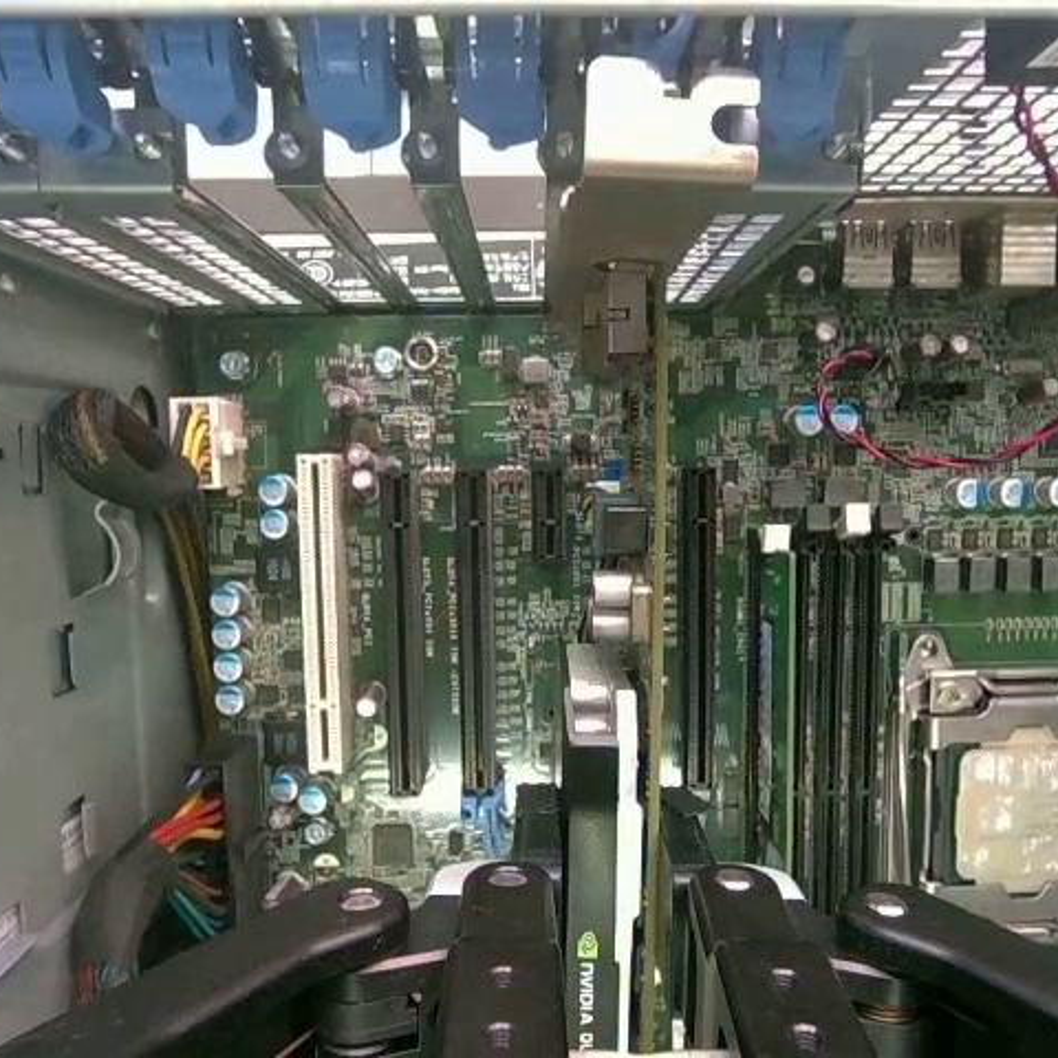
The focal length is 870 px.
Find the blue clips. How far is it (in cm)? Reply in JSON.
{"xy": [336, 78], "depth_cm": 11.4}
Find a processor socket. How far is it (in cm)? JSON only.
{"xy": [1028, 805], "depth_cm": 24.6}
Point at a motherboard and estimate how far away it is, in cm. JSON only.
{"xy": [900, 472], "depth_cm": 24.3}
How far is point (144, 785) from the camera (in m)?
0.22
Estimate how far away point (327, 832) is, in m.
0.24
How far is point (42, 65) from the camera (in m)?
0.11
